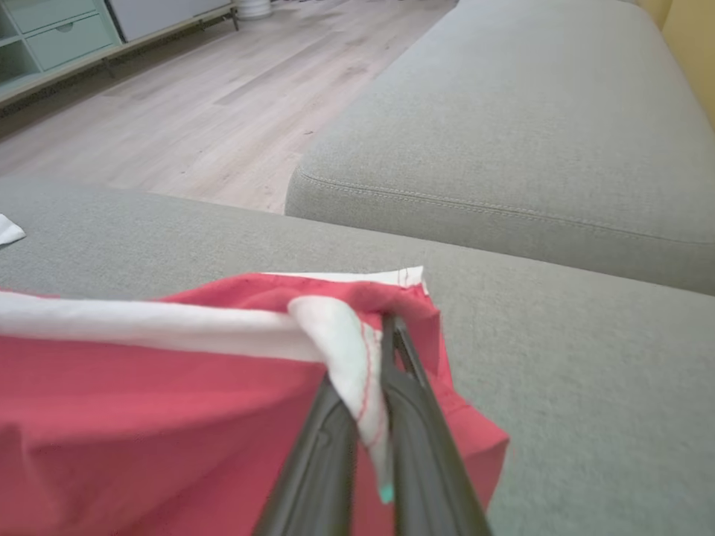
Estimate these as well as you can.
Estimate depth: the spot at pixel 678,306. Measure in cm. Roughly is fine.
25
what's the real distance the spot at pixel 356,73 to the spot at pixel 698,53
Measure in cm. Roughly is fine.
140
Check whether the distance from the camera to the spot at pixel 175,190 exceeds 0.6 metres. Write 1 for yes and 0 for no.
1
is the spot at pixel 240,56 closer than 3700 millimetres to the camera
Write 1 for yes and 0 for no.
1
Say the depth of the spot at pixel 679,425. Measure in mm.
175
